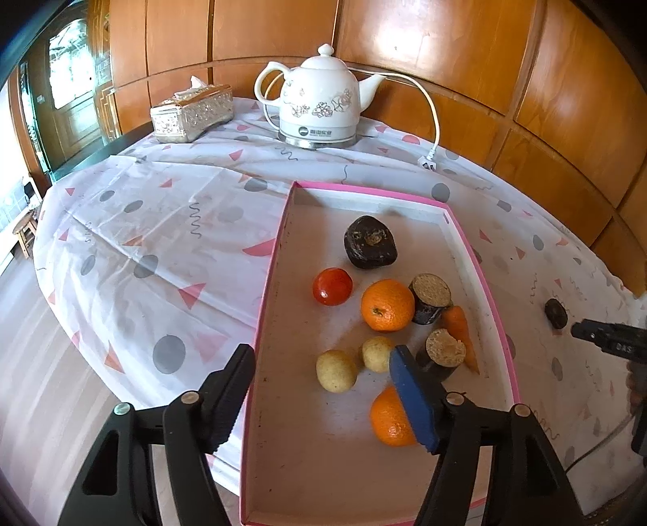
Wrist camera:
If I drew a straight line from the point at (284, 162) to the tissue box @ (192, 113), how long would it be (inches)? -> Around 10.5 in.
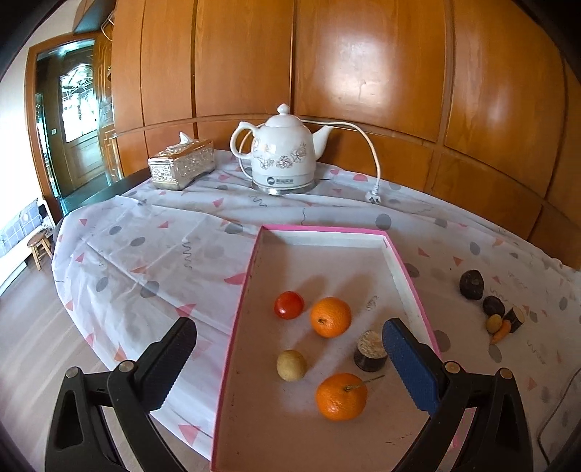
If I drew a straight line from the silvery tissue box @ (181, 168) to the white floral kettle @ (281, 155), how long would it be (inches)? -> Around 10.6 in.
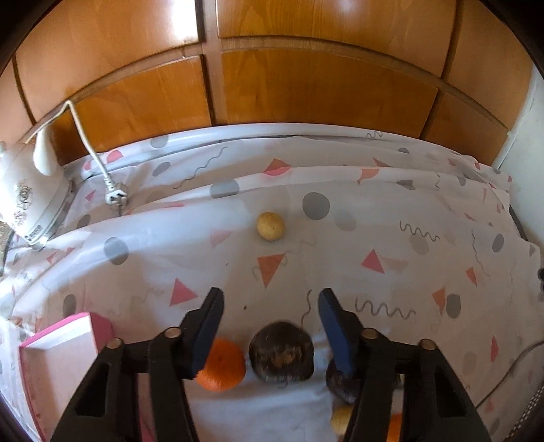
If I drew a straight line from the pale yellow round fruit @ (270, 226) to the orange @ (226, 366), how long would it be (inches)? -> Around 4.9 in.
